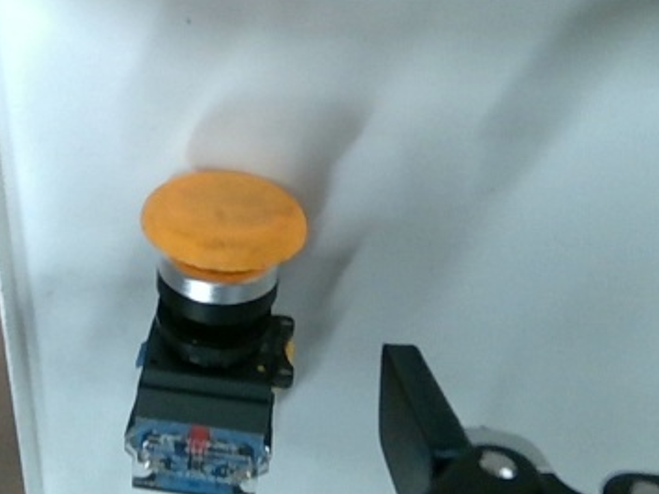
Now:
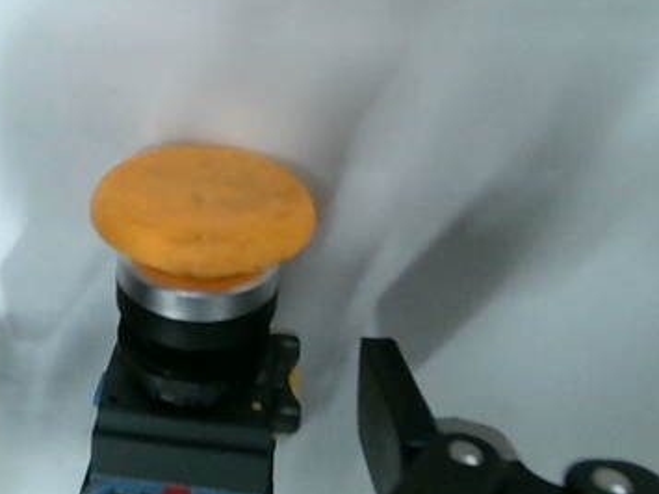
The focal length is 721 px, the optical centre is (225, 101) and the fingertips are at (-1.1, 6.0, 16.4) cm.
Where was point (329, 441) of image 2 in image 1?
[313, 393]
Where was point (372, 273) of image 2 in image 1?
[346, 267]
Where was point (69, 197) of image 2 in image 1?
[119, 204]
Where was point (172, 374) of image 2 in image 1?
[198, 342]
